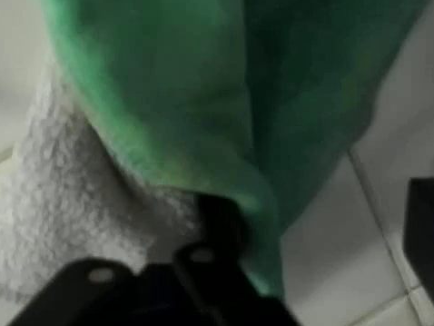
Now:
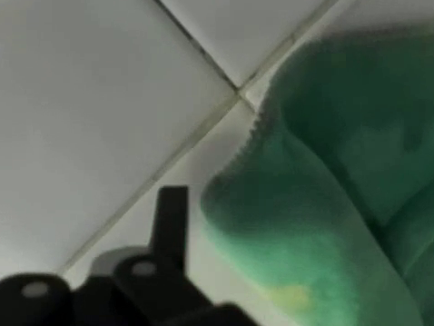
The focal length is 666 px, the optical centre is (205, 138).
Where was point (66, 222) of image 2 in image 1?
out of view
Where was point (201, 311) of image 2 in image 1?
on the gripper
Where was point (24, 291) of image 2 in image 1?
on the gripper
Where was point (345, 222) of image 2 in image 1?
moved
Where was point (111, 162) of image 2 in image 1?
out of view
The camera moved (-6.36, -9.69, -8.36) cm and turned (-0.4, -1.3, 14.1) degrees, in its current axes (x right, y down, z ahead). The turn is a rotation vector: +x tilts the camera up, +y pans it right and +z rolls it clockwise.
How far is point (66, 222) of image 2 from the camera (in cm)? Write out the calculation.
Same point in image 1: out of view, so can't triangulate
Depth by eye ≈ 17.9 cm
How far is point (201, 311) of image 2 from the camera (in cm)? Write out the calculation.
Same point in image 1: it moves with the camera, so can't triangulate
Depth by eye ≈ 10.1 cm
